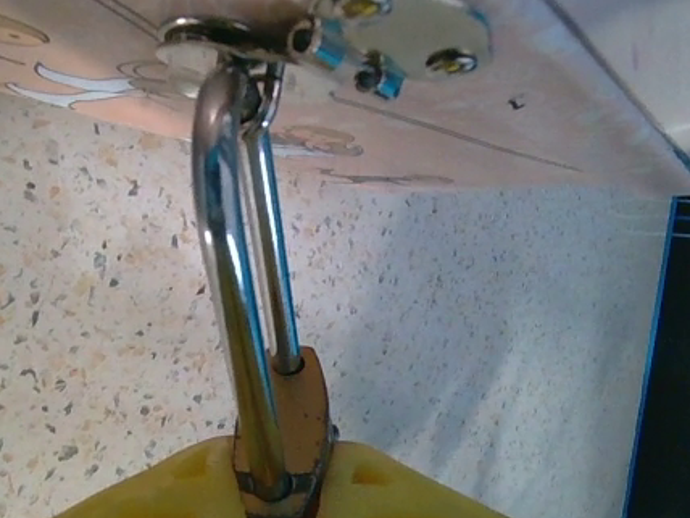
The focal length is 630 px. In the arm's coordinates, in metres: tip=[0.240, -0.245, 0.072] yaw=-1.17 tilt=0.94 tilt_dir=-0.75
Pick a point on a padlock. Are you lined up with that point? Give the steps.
Padlock: at (303, 384)
Where the gripper would land if lowered vertically: (62, 389)
Error right in the picture: about 0.002 m
Error up in the picture: about 0.014 m
Picture right, in the arm's axes = (cos(yaw), sin(yaw)) = (cos(-1.17), sin(-1.17)) = (0.390, -0.921)
Picture up, in the arm's axes = (-sin(yaw), cos(yaw)) = (0.921, 0.390)
Move = error right * picture right + error up * picture up = 0.002 * (0.390, -0.921) + 0.014 * (0.921, 0.390) = (0.014, 0.004) m
Target = tip + move = (0.240, -0.245) + (0.014, 0.004) = (0.254, -0.241) m
Length of the move = sqrt(0.014^2 + 0.004^2) = 0.015 m
Lined up (within 0.02 m)? 0.015 < 0.02, so yes
